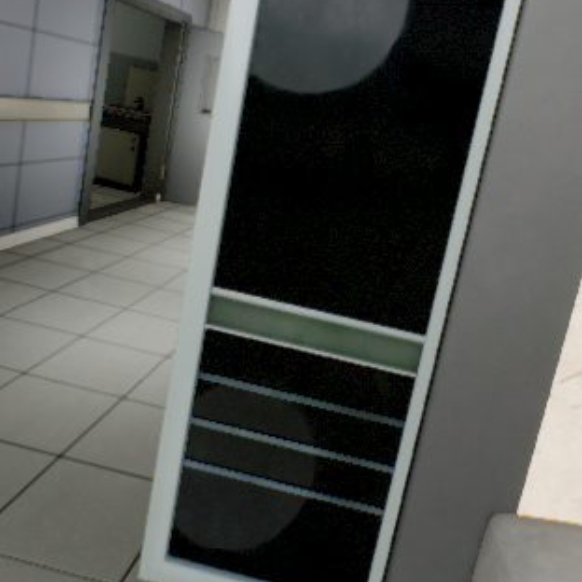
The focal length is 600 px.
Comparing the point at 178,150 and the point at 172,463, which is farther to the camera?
the point at 178,150

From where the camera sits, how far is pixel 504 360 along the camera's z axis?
1534 millimetres

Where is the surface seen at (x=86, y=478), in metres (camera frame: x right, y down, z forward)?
(-0.74, 0.68, 2.45)

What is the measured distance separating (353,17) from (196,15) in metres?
6.08

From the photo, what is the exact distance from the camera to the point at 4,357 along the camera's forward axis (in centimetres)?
321

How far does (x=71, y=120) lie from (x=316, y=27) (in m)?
4.00

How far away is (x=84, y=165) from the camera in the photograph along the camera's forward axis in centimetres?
545

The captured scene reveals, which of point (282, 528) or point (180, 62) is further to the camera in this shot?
point (180, 62)

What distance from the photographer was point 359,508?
1.85m

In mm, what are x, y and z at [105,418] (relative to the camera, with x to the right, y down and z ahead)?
(-794, 534, 2839)

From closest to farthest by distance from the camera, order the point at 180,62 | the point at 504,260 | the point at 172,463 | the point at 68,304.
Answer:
the point at 504,260 < the point at 172,463 < the point at 68,304 < the point at 180,62

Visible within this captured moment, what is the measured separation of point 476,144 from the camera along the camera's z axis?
4.81 ft

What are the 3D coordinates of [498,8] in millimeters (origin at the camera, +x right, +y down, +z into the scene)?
(528, -719, 1385)

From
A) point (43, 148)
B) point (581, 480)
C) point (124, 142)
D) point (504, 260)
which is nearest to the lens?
point (504, 260)

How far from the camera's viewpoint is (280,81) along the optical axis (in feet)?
5.11

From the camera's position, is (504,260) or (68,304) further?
(68,304)

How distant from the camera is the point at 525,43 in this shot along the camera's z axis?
1.30 metres

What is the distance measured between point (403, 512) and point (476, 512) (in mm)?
198

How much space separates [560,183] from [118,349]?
2.69 m

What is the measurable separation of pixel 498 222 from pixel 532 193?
4.3 inches

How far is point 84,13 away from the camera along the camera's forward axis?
481 cm

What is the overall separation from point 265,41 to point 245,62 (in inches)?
3.1

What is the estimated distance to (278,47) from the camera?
1533 millimetres
